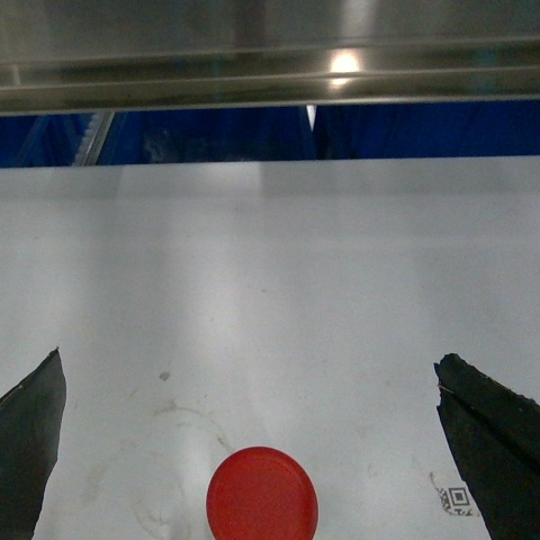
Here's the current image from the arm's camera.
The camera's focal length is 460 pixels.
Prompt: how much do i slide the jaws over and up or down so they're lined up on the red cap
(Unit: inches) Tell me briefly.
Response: Move 0.4 inches to the right and 2.7 inches down to align with the red cap.

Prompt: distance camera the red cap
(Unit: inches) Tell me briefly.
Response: Roughly 6.0 inches from the viewpoint.

